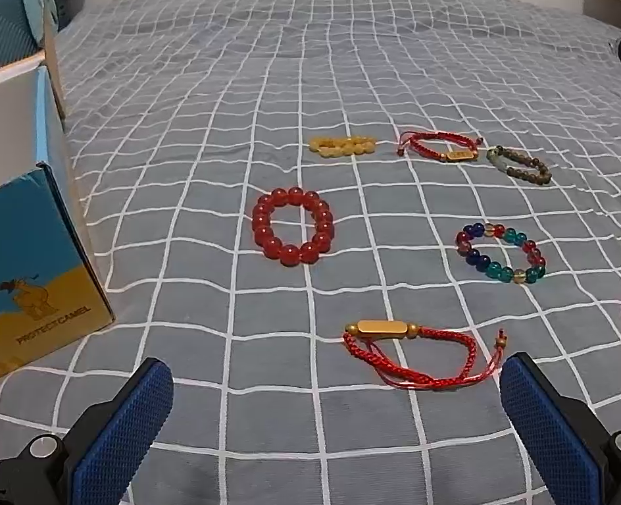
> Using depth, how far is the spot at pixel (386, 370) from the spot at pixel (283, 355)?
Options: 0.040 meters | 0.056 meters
0.056 meters
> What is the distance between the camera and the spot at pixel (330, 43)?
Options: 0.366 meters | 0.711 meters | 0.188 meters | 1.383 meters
0.711 meters
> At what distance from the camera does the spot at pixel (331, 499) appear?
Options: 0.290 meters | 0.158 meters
0.158 meters
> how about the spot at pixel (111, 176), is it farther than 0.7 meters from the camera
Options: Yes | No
No
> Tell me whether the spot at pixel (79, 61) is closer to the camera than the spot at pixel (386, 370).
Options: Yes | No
No
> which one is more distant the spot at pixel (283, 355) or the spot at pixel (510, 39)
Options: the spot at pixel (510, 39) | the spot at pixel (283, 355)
the spot at pixel (510, 39)
